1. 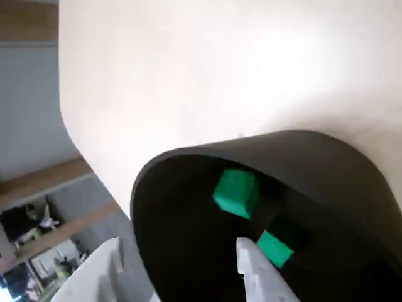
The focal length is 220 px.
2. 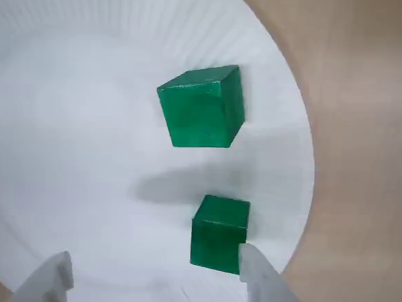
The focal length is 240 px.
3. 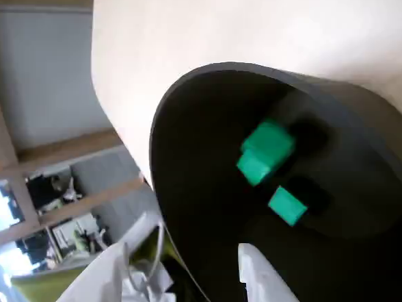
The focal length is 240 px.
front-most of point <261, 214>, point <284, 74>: point <284, 74>
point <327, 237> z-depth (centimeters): 17
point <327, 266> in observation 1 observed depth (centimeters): 16
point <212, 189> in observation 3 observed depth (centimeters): 18
